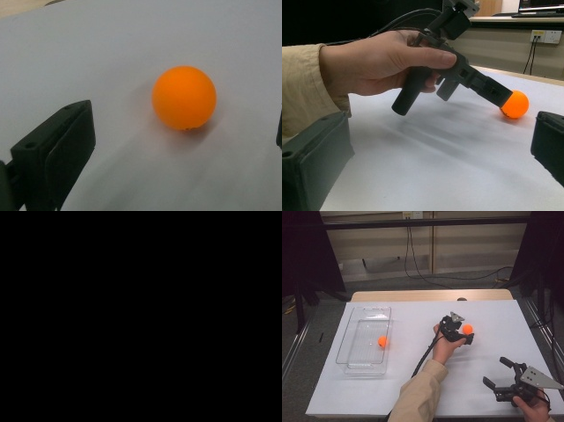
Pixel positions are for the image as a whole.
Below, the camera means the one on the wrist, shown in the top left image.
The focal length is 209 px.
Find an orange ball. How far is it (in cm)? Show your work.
Position in the image: (184, 97)
Edges: (151, 98), (216, 98)
Span in pixels = 216 - 151 = 65 px
True span: about 3.8 cm
Depth = focal length * true span / span in pixels = 209 * 3.8 / 65 = 12.2 cm
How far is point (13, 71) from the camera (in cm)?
15.7
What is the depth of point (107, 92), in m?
0.15
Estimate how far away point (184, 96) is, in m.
0.12
